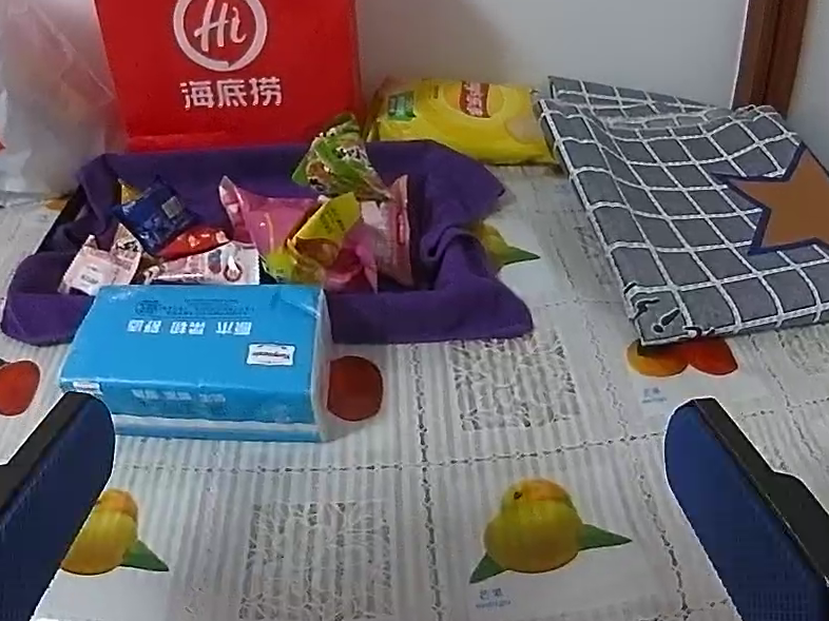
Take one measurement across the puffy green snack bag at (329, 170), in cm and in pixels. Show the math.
Physical span ~ 5.3 cm
Edge pixels: (299, 183), (367, 155)
Apparent span = sqrt((367 - 299)**2 + (183 - 155)**2) = 74 px
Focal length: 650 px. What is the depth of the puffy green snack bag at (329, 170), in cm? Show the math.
Distance from the camera = focal length * physical span / apparent span = 650 * 5.3 / 74 = 46.6 cm
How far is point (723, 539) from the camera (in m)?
0.084
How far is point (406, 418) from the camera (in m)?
0.382
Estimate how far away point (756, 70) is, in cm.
65.2
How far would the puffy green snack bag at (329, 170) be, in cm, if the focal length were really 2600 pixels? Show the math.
Distance from the camera = focal length * physical span / apparent span = 2600 * 5.3 / 74 = 186.2 cm
